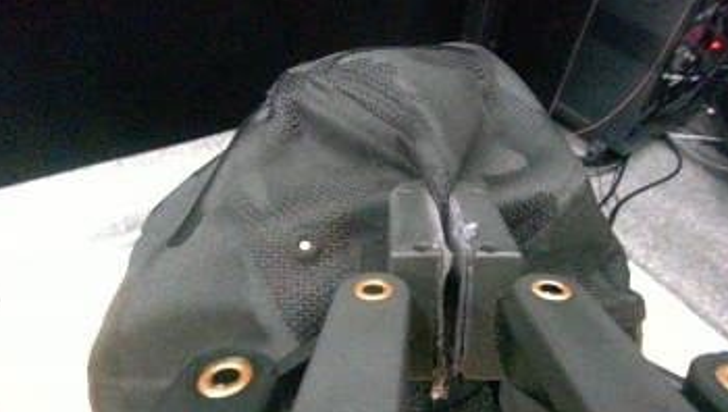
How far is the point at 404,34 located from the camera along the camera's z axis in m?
1.33

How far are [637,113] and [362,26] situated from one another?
85.0cm

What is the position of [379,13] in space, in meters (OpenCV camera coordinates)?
(0.044, -0.530, 1.234)

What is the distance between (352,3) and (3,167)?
0.90 metres

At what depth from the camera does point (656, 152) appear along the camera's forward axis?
159.2cm

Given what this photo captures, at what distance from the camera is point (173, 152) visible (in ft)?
4.00

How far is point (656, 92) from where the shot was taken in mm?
1422

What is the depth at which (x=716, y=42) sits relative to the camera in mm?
1513

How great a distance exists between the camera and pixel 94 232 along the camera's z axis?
1.04 m

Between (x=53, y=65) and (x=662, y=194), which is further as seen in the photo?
(x=662, y=194)

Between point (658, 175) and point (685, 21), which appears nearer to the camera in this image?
point (685, 21)

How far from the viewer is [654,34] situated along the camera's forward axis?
1119mm

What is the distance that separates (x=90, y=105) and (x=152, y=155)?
206mm

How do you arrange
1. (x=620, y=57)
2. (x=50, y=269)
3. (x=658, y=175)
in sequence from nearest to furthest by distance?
(x=50, y=269) < (x=620, y=57) < (x=658, y=175)

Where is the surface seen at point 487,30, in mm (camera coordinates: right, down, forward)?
(378, -536, 1347)

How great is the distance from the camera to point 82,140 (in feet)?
3.59

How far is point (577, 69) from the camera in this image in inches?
53.16

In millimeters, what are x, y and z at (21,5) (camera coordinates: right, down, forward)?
(-629, -370, 861)

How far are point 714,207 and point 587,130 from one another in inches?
19.52

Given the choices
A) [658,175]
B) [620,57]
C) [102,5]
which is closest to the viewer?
[102,5]

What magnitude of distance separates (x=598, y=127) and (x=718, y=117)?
2.022 ft

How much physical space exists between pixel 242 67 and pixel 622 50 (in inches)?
40.59

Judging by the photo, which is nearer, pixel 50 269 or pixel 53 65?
pixel 50 269
